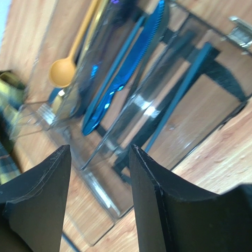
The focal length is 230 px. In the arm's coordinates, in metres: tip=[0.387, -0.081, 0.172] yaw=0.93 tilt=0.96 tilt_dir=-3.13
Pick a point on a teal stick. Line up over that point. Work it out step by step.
Teal stick: pixel (178, 94)
Going straight down, the gripper lands at: (185, 122)
Offset right in the image ~ -0.010 m
Offset up in the image ~ 0.031 m
Image right, in the arm's axes = (cos(yaw), sin(yaw)) = (cos(0.93), sin(0.93)) = (0.598, 0.802)
Image up, in the arm's axes = (-sin(yaw), cos(yaw)) = (-0.802, 0.598)
Move = offset right * image right + offset up * image up = -0.010 * (0.598, 0.802) + 0.031 * (-0.802, 0.598) = (-0.031, 0.011) m
Target = tip + move = (0.387, -0.081) + (-0.031, 0.011) = (0.356, -0.070) m
Length of the move = sqrt((-0.031)**2 + 0.011**2) = 0.033 m
Lined up before moving (within 0.02 m)? 0.033 >= 0.02, so no
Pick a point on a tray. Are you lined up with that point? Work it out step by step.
Tray: pixel (246, 91)
Going straight down, the gripper lands at: (185, 122)
Offset right in the image ~ 0.059 m
Offset up in the image ~ 0.036 m
Image right, in the arm's axes = (cos(yaw), sin(yaw)) = (cos(0.93), sin(0.93)) = (0.598, 0.802)
Image up, in the arm's axes = (-sin(yaw), cos(yaw)) = (-0.802, 0.598)
Move = offset right * image right + offset up * image up = 0.059 * (0.598, 0.802) + 0.036 * (-0.802, 0.598) = (0.006, 0.069) m
Target = tip + move = (0.387, -0.081) + (0.006, 0.069) = (0.393, -0.012) m
Length of the move = sqrt(0.006**2 + 0.069**2) = 0.069 m
Lined up (within 0.02 m)? 0.069 >= 0.02, so no
